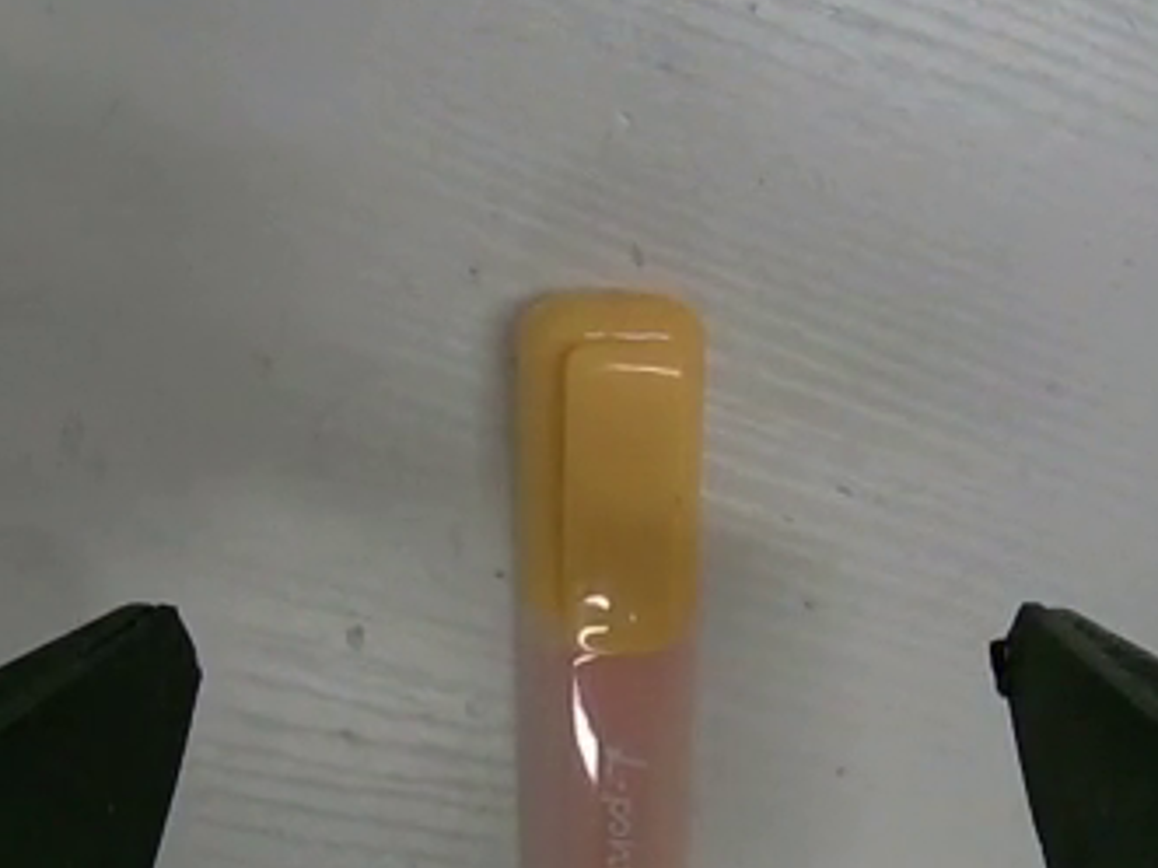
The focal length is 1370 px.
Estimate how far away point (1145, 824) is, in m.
0.112
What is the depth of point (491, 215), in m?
0.173
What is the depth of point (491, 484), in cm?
18.3
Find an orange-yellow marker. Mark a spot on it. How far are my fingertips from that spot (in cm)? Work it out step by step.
Where the fingertips would meet: at (595, 631), depth ≈ 14.9 cm
Orange-yellow marker: at (606, 358), depth ≈ 16.7 cm
Forward = object depth - fingertip depth = 16.7 - 14.9 = 1.8 cm
Right of the fingertips ≈ 0.1 cm
Down from the fingertips ≈ -3.1 cm
Distance = √(forward² + right² + down²) = √(1.8² + 0.1² + (-3.1)²) = 3.6 cm
